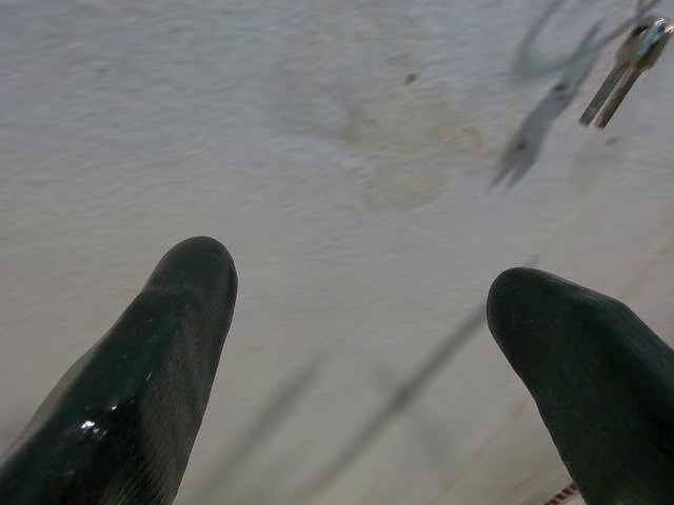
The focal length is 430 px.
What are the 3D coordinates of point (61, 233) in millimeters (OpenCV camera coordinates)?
(-98, -6, 151)

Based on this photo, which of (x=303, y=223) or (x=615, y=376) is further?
(x=303, y=223)

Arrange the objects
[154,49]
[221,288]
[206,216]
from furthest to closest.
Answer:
1. [206,216]
2. [154,49]
3. [221,288]

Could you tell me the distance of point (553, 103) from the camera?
0.19 meters

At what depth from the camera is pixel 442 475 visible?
0.49 meters

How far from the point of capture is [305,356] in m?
0.25

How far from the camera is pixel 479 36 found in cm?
15.6

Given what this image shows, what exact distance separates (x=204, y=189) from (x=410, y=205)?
0.302 feet

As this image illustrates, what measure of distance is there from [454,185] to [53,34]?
0.519 ft

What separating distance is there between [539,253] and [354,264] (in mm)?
125

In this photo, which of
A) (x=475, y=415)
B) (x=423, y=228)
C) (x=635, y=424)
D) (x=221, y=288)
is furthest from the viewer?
(x=475, y=415)

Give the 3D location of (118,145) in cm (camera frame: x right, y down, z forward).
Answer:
(-7.1, -3.4, 13.8)

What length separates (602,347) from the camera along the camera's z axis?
0.07 metres

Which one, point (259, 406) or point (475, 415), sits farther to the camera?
point (475, 415)

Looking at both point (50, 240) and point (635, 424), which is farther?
point (50, 240)

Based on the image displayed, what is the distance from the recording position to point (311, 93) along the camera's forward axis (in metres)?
0.15

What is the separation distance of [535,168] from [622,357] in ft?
0.55

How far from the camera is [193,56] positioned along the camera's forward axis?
0.13m

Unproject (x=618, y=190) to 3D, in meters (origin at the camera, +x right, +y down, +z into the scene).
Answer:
(0.162, -0.034, 0.248)

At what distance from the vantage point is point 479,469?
53.1cm

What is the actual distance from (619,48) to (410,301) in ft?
0.50

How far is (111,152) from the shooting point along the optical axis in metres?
0.14

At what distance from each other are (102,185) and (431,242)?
0.489ft
